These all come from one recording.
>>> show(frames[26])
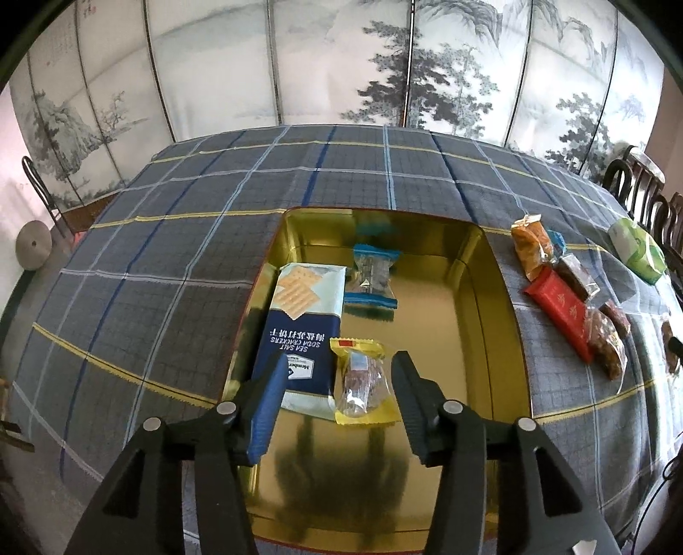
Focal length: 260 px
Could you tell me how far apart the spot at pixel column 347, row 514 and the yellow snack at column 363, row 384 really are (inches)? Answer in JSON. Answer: {"result_in": 3.6}
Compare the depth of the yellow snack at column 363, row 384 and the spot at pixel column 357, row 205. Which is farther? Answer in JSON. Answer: {"result": "spot at pixel column 357, row 205"}
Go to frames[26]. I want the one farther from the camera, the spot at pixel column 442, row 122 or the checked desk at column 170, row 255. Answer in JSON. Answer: {"result": "spot at pixel column 442, row 122"}
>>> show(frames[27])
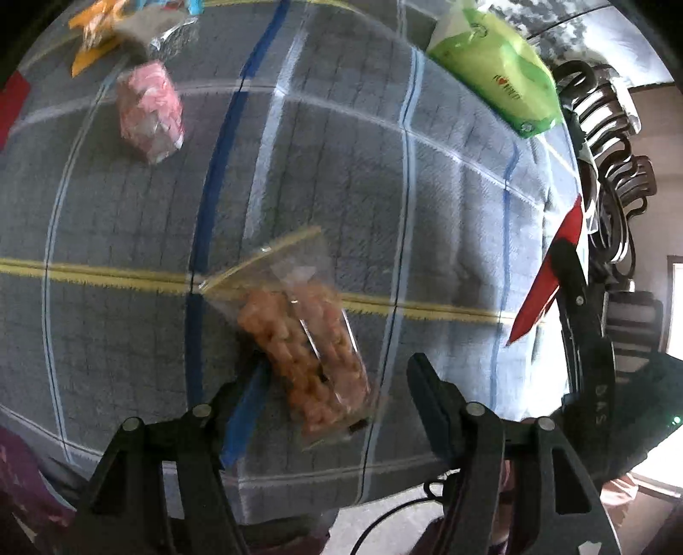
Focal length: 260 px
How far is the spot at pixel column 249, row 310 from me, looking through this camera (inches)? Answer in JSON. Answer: {"result_in": 4.3}
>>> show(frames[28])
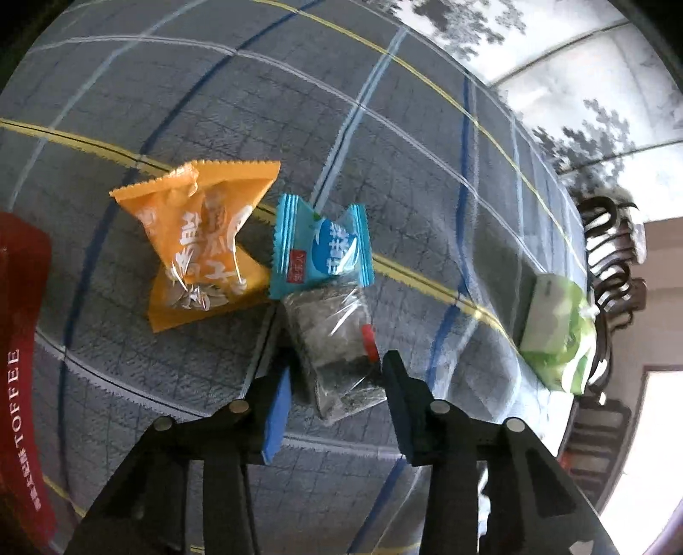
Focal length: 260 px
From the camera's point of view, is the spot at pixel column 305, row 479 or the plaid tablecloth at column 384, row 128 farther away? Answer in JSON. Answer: {"result": "plaid tablecloth at column 384, row 128"}
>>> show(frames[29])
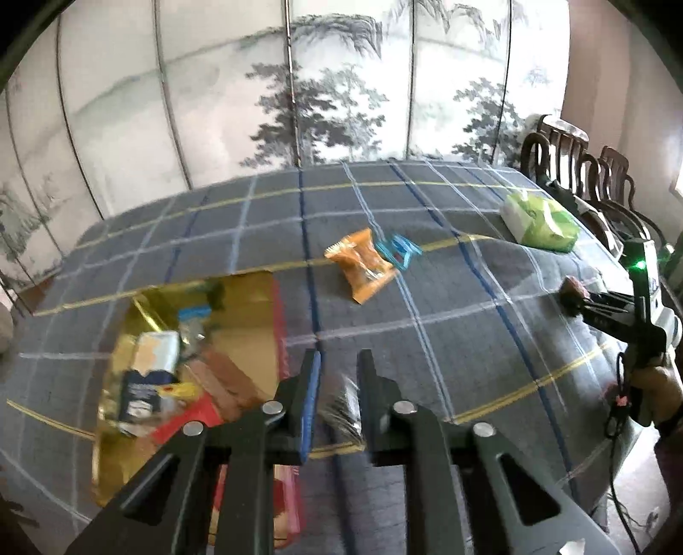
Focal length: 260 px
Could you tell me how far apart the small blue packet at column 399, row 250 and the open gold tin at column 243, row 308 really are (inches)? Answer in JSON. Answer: {"result_in": 7.6}
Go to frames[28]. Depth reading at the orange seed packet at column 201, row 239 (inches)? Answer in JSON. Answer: {"result_in": 3.4}
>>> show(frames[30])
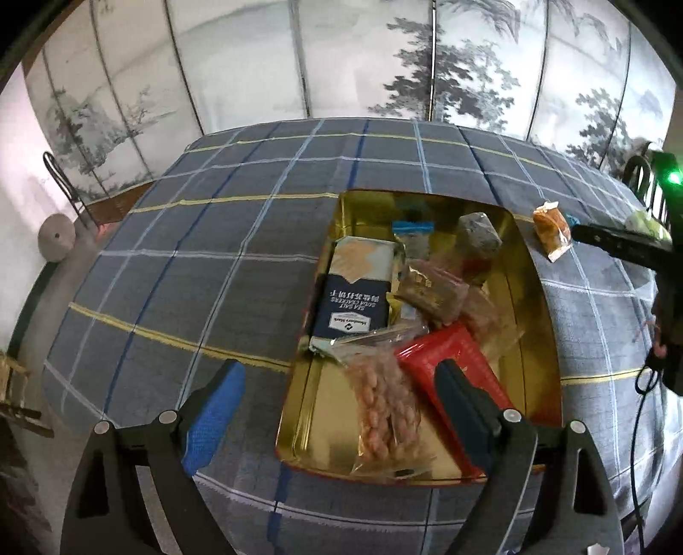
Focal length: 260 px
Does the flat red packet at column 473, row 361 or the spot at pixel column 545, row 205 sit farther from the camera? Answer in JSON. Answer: {"result": "spot at pixel column 545, row 205"}
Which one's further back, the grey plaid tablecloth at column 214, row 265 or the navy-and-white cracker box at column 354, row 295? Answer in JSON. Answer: {"result": "grey plaid tablecloth"}
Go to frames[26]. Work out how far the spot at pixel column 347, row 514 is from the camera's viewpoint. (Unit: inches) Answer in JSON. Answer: {"result_in": 4.8}
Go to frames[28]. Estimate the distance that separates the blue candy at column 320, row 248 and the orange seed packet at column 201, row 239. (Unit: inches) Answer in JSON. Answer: {"result_in": 2.0}
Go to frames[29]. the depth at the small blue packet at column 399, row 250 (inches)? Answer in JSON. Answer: {"result_in": 12.1}
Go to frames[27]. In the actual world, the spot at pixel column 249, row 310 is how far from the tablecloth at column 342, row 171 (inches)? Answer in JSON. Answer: {"result_in": 3.3}
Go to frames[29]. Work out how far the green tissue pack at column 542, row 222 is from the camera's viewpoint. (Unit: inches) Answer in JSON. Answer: {"result_in": 12.5}
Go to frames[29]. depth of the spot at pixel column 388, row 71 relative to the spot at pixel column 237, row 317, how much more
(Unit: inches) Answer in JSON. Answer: {"result_in": 19.3}
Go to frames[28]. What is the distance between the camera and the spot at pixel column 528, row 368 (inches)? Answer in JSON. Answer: {"result_in": 8.7}
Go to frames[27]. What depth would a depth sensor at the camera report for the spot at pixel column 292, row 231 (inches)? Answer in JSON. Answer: {"result_in": 4.8}
